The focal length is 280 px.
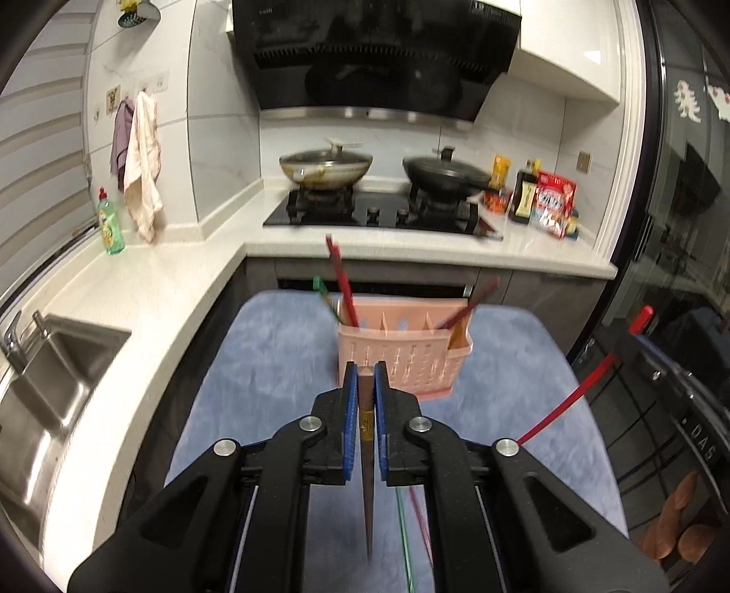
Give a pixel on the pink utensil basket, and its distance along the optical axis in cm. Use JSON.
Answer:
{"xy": [402, 361], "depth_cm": 35.4}

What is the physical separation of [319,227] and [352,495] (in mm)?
685

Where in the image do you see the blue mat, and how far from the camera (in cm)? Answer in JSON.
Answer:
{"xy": [274, 365], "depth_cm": 44.6}

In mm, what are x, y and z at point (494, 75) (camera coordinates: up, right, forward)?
(781, 457, 686)

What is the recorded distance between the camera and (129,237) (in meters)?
0.661

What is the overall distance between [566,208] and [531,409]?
2.960ft

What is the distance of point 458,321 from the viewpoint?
325mm

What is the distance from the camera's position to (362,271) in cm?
77.4

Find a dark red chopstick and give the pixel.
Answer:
(422, 529)

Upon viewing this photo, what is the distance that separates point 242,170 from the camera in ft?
3.051

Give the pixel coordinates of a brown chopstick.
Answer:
[367, 479]

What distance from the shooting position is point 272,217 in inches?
32.53

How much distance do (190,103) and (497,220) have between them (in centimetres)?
111.8

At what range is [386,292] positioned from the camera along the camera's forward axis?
82.4 centimetres

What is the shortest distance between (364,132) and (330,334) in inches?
36.89

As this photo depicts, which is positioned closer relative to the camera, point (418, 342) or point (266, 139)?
point (418, 342)

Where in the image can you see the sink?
(50, 379)

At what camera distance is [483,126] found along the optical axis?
3.339 ft

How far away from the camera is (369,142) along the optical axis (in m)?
1.080

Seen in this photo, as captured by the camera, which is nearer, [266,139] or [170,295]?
[170,295]

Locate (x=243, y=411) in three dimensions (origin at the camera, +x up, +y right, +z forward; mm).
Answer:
(-172, -182, 366)

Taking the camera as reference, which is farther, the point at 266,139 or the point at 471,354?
the point at 266,139
